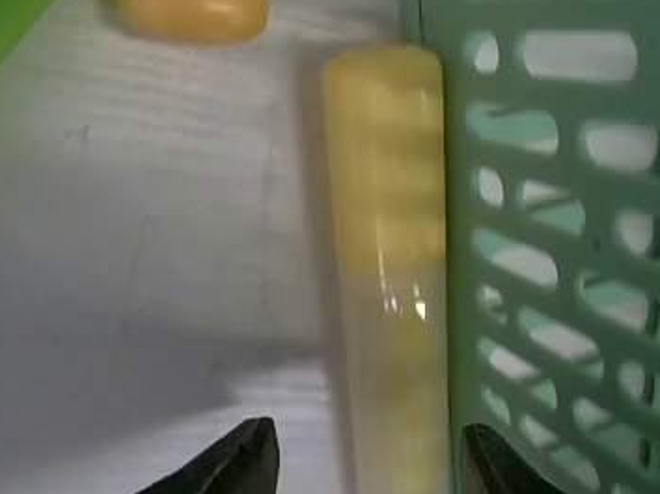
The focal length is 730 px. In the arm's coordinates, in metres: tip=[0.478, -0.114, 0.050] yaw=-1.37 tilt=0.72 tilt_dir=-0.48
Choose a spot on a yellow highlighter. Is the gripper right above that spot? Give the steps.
Yellow highlighter: at (383, 92)
Where the gripper would land: (316, 393)
Offset right in the image ≈ 0.008 m
Offset up in the image ≈ 0.067 m
Image right, in the arm's axes = (cos(yaw), sin(yaw)) = (cos(-1.37), sin(-1.37)) = (0.199, -0.980)
Image up, in the arm's axes = (-sin(yaw), cos(yaw)) = (0.980, 0.199)
Move = offset right · image right + offset up · image up = 0.008 · (0.199, -0.980) + 0.067 · (0.980, 0.199) = (0.067, 0.005) m
New position = tip + move = (0.478, -0.114) + (0.067, 0.005) = (0.545, -0.109) m
Distance to move = √(0.067² + 0.005²) = 0.067 m
Lined up (within 0.02 m)? 0.067 ≥ 0.02, so no
